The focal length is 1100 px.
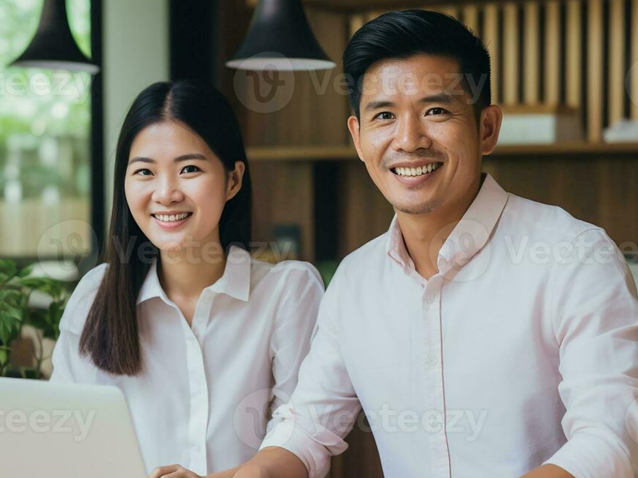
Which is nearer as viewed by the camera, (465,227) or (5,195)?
(465,227)

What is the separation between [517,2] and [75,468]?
297cm

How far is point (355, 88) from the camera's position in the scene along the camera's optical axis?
1.83 m

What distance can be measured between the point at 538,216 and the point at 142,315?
762mm

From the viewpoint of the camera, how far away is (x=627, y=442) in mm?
1419

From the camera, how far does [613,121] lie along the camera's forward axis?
352 cm

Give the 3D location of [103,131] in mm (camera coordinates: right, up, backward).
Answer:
(-787, 393, -4043)

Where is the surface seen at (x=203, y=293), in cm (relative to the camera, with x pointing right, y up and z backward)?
(-21, -10, -202)

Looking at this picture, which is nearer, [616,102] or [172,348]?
[172,348]

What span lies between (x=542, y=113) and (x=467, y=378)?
6.18 ft

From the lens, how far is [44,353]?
2.32 m

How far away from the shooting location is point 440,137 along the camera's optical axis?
175cm

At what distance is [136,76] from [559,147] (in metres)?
1.72

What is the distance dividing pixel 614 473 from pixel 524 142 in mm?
2179

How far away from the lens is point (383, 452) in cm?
181

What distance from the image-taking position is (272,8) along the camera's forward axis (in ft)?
7.34

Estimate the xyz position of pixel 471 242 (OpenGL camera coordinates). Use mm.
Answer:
(241, -6, -1745)

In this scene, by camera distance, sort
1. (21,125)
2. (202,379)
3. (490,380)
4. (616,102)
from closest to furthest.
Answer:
1. (490,380)
2. (202,379)
3. (616,102)
4. (21,125)

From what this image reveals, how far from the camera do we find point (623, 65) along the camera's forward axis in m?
3.52

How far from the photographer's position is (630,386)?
1464mm

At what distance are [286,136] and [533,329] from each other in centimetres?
260

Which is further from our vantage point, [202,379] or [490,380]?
[202,379]

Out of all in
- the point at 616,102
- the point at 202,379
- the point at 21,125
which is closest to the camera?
the point at 202,379
